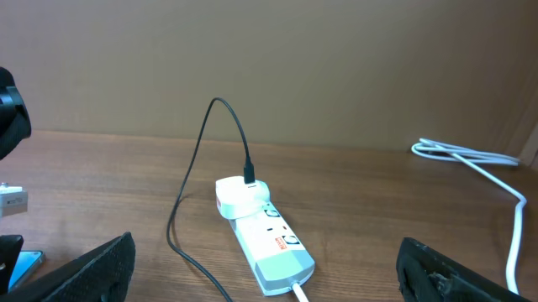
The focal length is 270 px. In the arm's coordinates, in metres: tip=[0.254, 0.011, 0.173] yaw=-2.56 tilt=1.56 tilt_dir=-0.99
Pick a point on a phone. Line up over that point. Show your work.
Phone: at (30, 259)
Spot straight below the gripper: below the picture
Gap right in the picture ≈ -0.255 m
Gap up in the picture ≈ 0.146 m
Picture right, in the arm's axes = (cos(yaw), sin(yaw)) = (cos(-2.56), sin(-2.56)) = (-0.836, -0.549)
Picture up, in the arm's axes = (-sin(yaw), cos(yaw)) = (0.549, -0.836)
Move = gap right × picture right + gap up × picture up = -0.255 × (-0.836, -0.549) + 0.146 × (0.549, -0.836) = (0.293, 0.018) m
New position = tip + move = (0.254, 0.011) + (0.293, 0.018) = (0.547, 0.029) m
Distance to move = √(0.293² + 0.018²) = 0.294 m
Lined up before the move (within 0.02 m)? 0.294 ≥ 0.02, so no
